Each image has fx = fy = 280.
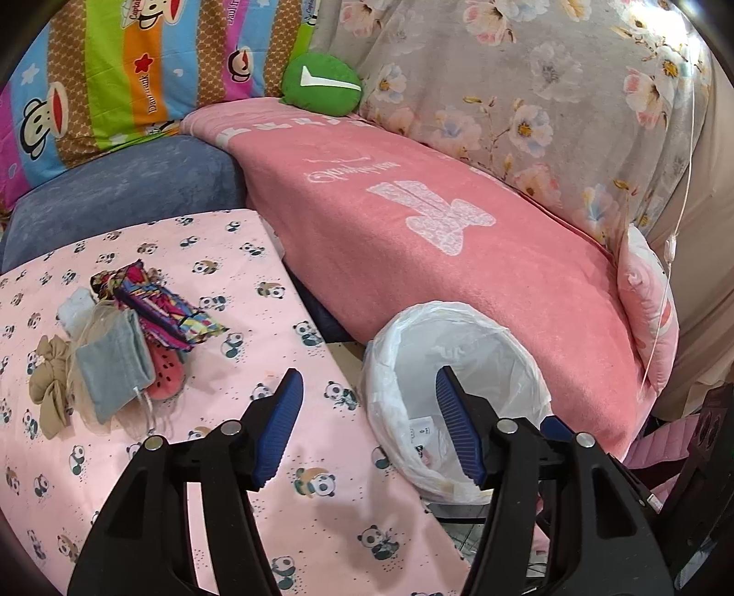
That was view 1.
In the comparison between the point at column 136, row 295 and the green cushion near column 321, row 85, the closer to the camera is the point at column 136, row 295.
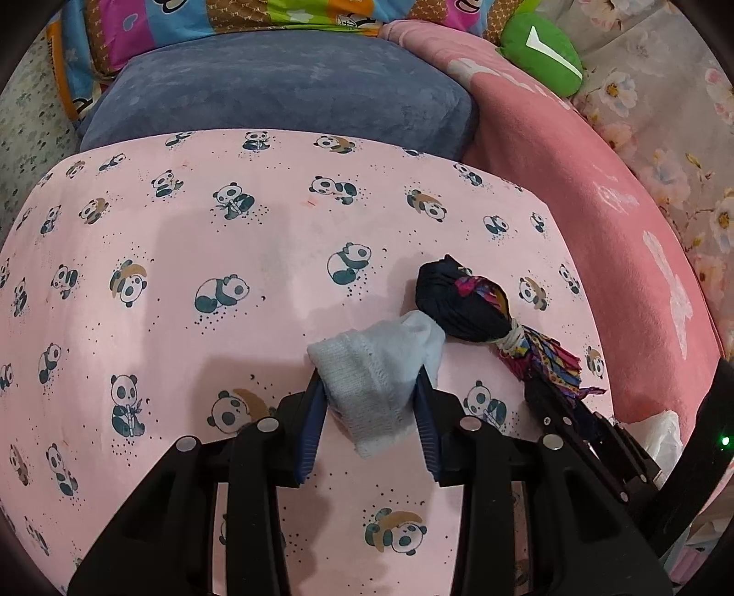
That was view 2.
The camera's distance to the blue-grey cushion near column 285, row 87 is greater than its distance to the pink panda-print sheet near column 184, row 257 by 15.3 centimeters.
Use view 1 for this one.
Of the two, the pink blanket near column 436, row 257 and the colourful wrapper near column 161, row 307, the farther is the pink blanket.
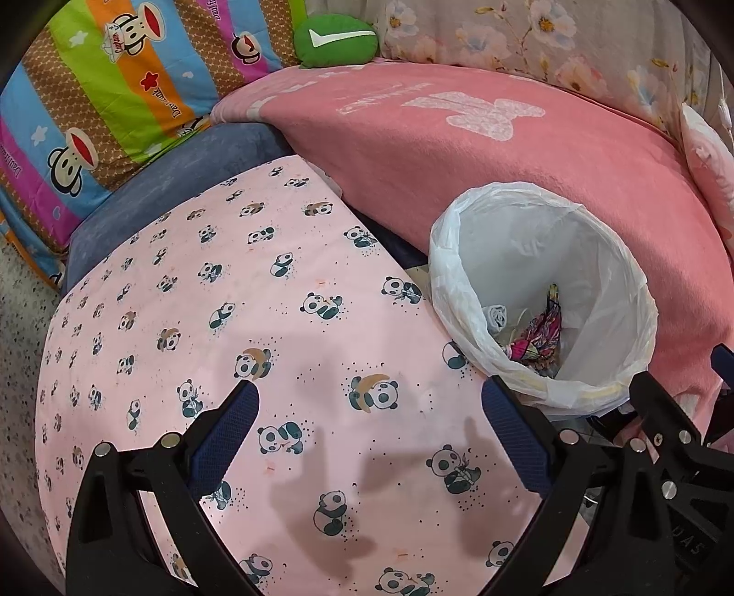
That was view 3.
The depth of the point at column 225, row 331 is 23.8 centimeters.
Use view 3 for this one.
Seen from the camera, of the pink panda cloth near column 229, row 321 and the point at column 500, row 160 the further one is the point at column 500, row 160.
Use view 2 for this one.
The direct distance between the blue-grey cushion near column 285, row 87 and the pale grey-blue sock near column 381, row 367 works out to 39.5 centimeters.
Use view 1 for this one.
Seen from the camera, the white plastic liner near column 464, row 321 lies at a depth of 38.1 centimeters.
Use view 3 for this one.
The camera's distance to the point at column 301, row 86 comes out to 65.1 centimeters.
